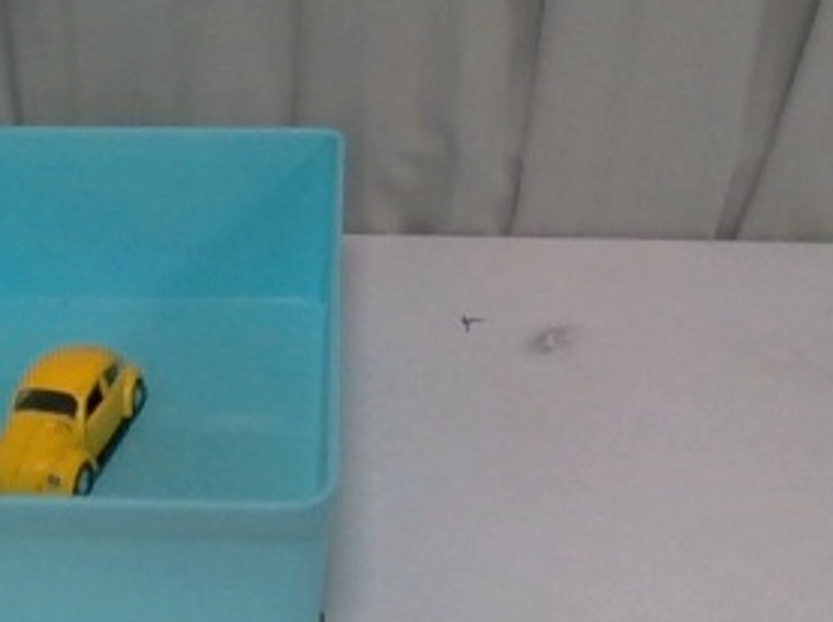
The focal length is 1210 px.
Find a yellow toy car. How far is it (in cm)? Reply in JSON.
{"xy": [76, 401], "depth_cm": 50.0}
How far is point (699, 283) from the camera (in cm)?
70.7
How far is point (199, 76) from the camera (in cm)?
65.2
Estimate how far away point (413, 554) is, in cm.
49.9
